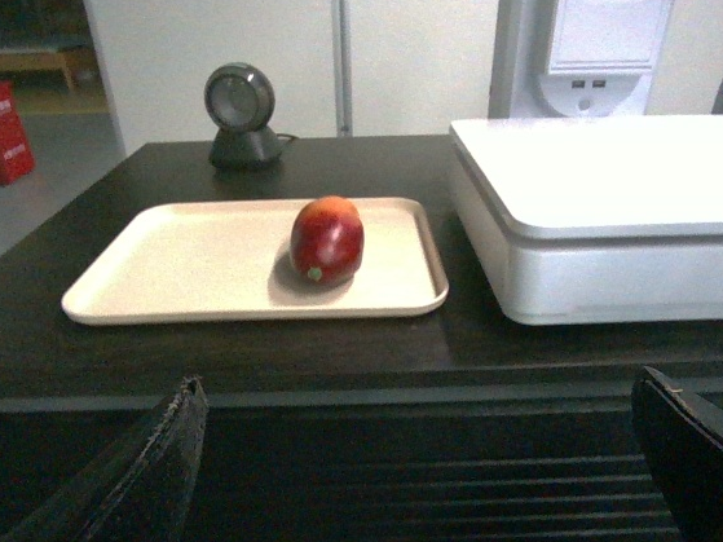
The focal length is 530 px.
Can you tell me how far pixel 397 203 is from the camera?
0.568 m

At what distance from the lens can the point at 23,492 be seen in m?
0.373

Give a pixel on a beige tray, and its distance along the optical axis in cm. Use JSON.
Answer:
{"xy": [177, 267], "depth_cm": 47.6}

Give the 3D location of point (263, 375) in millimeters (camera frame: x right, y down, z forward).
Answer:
(-64, 69, 342)

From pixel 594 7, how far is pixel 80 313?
574 mm

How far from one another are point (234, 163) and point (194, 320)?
378 mm

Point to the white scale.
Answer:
(616, 176)

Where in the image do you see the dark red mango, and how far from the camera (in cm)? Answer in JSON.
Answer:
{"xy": [327, 239], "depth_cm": 40.9}

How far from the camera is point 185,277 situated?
458 mm

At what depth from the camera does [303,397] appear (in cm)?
34.6

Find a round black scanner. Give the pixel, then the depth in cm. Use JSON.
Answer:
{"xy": [243, 117], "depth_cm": 70.9}

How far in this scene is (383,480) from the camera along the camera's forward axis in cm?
37.3

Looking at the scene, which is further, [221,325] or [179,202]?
[179,202]

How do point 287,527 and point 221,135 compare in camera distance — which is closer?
point 287,527

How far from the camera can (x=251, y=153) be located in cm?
72.1

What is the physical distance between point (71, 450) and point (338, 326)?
20.2 cm

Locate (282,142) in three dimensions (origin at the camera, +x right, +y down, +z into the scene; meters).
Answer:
(-0.126, -0.206, 0.847)

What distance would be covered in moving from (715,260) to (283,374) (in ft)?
0.946

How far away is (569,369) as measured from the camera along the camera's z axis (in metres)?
0.339

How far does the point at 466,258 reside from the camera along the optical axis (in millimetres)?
471

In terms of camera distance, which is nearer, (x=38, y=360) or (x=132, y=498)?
(x=132, y=498)
